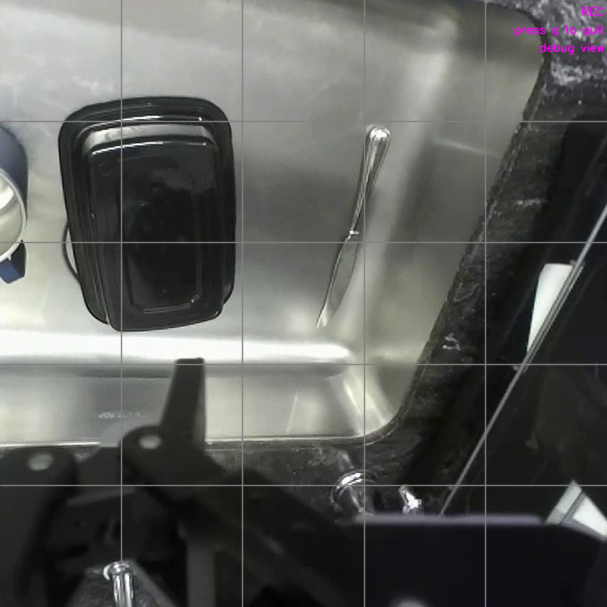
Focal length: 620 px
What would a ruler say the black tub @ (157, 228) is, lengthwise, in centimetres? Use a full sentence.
A ruler laid along the black tub @ (157, 228) would read about 21.4 centimeters.

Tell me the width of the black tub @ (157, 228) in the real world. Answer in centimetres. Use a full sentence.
Edge to edge, the black tub @ (157, 228) spans 14.9 centimeters.

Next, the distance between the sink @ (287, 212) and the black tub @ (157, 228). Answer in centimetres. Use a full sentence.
The direct distance between the sink @ (287, 212) and the black tub @ (157, 228) works out to 14.0 centimeters.

